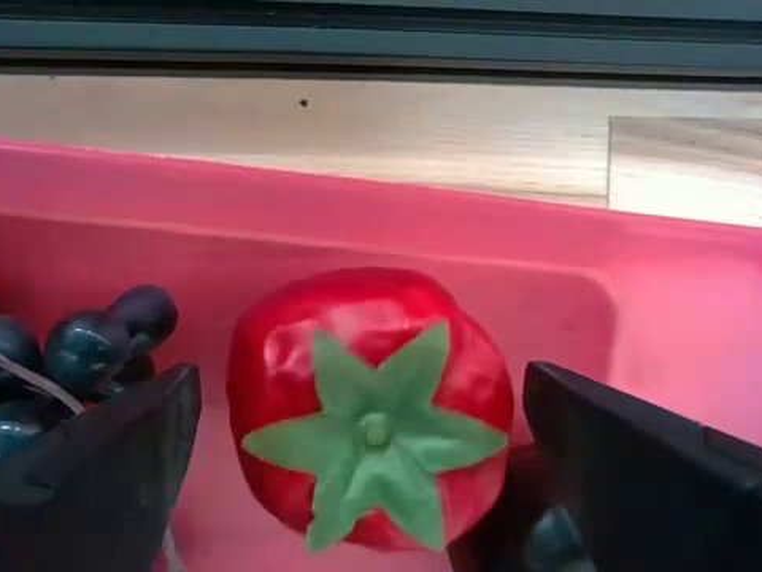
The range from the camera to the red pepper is 9.7 centimetres.
